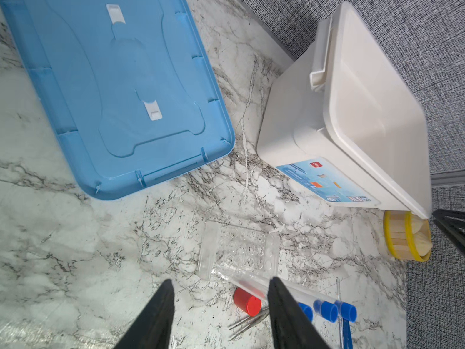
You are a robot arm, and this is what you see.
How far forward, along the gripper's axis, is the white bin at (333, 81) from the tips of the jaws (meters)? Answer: 0.199 meters.
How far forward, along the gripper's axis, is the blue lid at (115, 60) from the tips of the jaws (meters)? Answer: 0.256 meters.
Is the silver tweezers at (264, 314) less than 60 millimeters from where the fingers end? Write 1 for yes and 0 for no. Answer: 1
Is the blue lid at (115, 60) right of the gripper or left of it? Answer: Left.
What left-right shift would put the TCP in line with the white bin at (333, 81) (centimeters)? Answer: Right by 14.0 centimeters.
